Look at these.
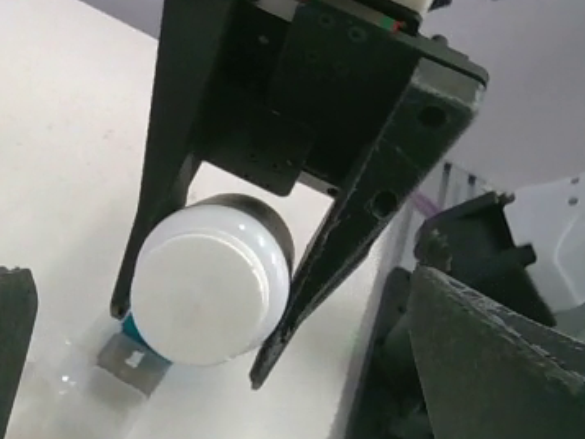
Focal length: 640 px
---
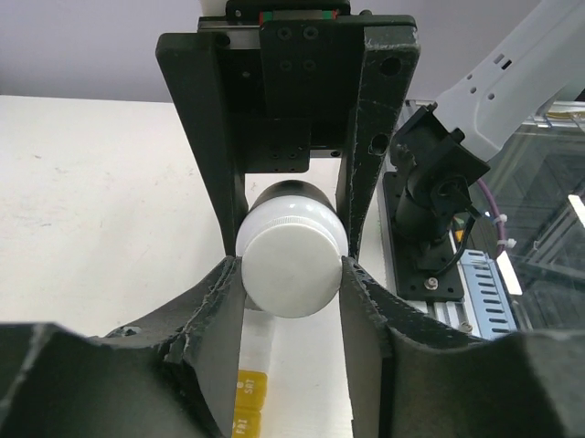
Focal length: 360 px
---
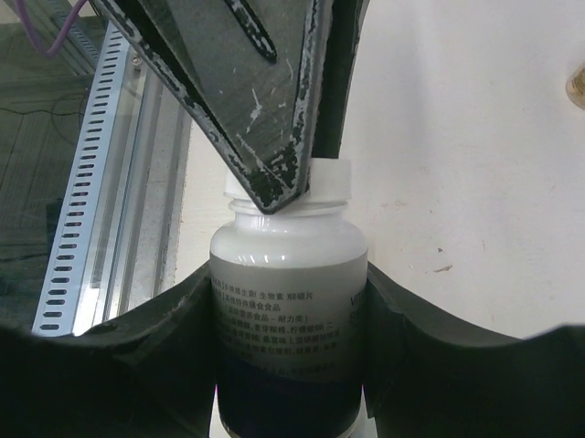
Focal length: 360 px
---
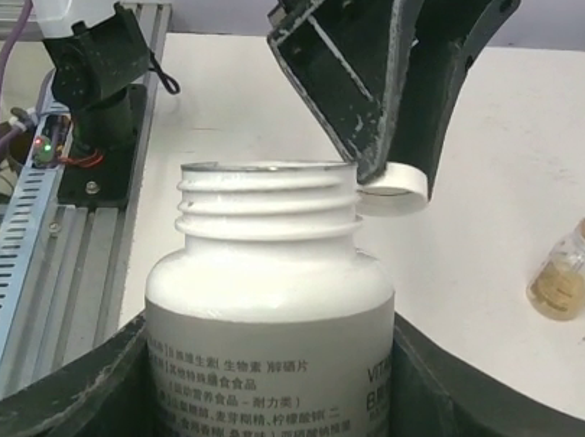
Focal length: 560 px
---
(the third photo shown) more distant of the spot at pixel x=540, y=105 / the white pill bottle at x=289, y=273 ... the spot at pixel x=540, y=105
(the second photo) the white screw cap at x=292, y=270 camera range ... 13.6 centimetres
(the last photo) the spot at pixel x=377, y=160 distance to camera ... 23.2 centimetres
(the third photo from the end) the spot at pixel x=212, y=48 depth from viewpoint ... 13.3 centimetres
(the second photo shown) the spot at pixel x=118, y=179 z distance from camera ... 49.4 centimetres
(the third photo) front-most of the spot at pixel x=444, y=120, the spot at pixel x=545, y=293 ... the spot at pixel x=545, y=293
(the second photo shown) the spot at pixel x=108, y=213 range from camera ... 45.2 centimetres
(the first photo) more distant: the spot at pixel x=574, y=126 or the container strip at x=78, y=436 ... the spot at pixel x=574, y=126
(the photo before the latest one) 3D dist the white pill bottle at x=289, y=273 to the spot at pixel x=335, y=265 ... 1.3 centimetres
